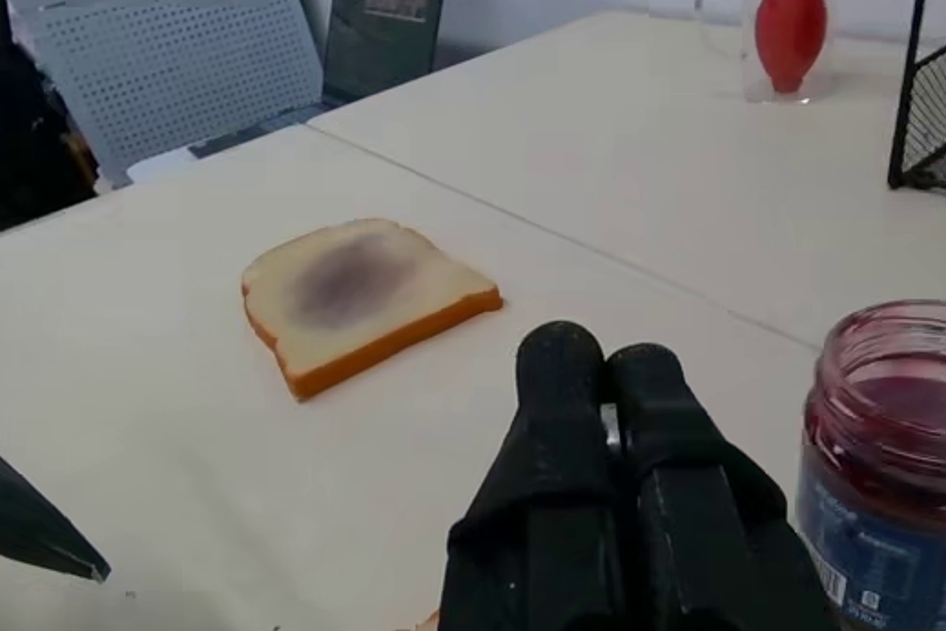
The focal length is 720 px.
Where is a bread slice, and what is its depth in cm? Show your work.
Pixel: (343, 296)
Edge pixels: (261, 337), (439, 253)
Span in pixels = √((439 - 261)² + (337 - 253)²) = 197 px
Physical span ≈ 10.2 cm
Distance = focal length · physical span / span in pixels = 720 · 10.2 / 197 = 37.3 cm
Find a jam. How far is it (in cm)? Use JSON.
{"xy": [910, 538], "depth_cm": 16.7}
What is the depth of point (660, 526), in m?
0.06
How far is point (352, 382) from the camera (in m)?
0.33
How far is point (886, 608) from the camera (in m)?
0.18
